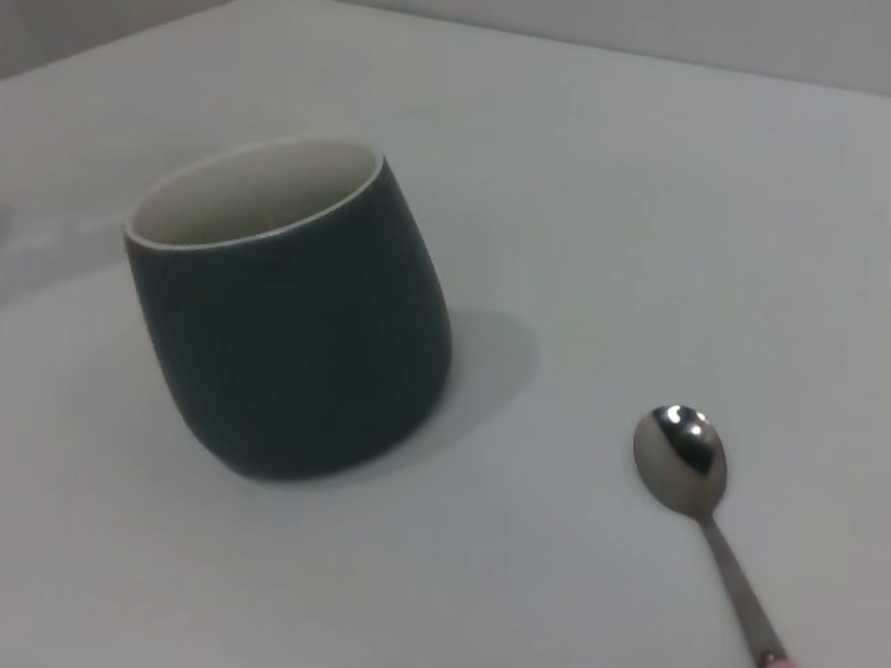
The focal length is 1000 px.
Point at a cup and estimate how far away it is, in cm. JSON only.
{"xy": [293, 308], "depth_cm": 29.1}
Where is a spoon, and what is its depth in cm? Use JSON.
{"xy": [682, 462], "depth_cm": 29.9}
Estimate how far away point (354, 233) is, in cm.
29.3
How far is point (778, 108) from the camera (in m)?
0.507
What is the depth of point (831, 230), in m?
0.399
